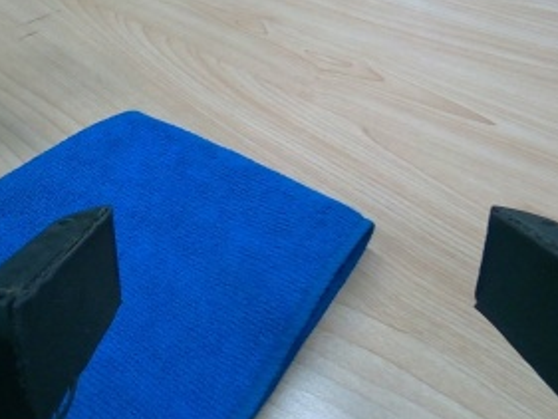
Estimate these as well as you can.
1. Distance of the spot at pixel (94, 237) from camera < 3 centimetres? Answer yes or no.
no
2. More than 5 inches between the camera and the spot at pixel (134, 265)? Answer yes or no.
yes
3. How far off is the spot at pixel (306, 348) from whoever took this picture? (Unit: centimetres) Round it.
17 centimetres
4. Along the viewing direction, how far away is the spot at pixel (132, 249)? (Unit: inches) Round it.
7 inches
